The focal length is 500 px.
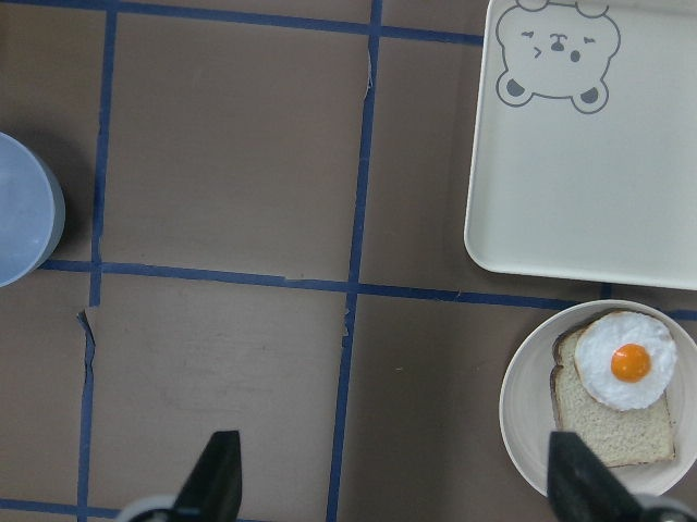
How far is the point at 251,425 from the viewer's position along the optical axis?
48.4cm

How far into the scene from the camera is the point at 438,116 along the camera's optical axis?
47.0cm

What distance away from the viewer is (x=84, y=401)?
48.0cm

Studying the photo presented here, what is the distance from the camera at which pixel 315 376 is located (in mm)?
482

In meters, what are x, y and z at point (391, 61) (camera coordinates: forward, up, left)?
(0.467, 0.187, -0.037)

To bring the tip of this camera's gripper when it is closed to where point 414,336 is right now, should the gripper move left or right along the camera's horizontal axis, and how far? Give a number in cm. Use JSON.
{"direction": "right", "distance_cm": 4.7}

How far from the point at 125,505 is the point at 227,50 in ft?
1.453

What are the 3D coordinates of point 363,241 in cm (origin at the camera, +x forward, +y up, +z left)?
(47.6, 2.0, -1.1)

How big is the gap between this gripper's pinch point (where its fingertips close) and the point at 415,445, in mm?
351

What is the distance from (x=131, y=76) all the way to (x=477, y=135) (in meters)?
0.323

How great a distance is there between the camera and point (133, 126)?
46.7 cm

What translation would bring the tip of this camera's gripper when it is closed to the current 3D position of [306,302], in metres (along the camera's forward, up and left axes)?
(0.318, 0.020, 0.055)

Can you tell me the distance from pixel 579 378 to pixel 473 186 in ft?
0.668

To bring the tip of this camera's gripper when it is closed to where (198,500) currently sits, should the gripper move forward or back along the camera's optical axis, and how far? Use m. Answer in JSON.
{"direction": "back", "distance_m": 0.049}

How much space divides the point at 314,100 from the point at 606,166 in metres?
0.280

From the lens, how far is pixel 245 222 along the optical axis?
47.3 centimetres

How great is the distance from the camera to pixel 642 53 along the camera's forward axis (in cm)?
46.8

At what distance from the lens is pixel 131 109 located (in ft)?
1.528

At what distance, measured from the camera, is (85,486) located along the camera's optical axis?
48.5cm

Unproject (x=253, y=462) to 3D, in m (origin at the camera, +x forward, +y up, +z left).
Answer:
(0.486, -0.192, 0.094)

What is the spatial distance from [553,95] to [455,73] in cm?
9.3

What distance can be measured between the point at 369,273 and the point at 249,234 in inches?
4.66
